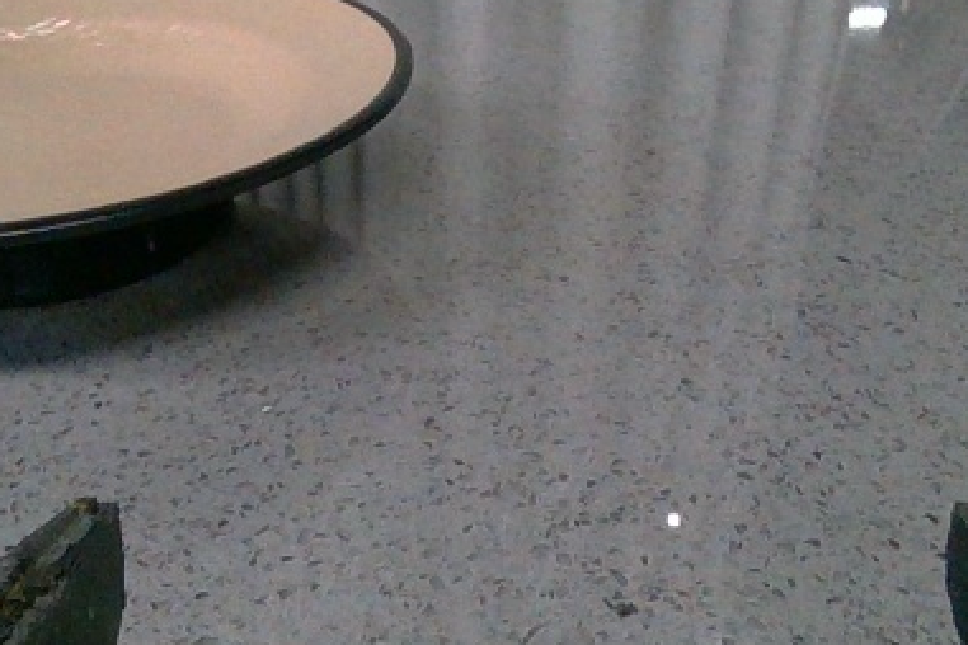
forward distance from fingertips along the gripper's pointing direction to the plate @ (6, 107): 24.0 cm
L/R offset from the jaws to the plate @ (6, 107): 14.8 cm to the left
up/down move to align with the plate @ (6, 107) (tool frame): 3.9 cm down
